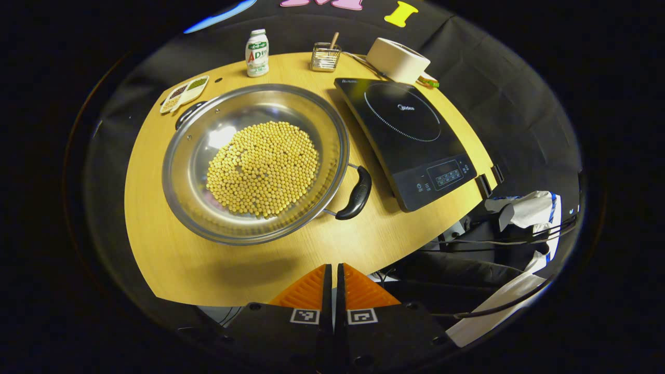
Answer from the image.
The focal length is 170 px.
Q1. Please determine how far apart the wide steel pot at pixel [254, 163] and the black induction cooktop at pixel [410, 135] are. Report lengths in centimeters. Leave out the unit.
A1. 28.6

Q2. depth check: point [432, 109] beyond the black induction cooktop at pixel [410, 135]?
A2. Yes

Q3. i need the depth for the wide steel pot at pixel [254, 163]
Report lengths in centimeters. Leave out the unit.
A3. 24.8

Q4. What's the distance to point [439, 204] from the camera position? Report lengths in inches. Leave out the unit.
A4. 12.0

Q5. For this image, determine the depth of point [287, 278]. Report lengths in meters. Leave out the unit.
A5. 0.217

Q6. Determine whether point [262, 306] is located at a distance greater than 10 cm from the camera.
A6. No

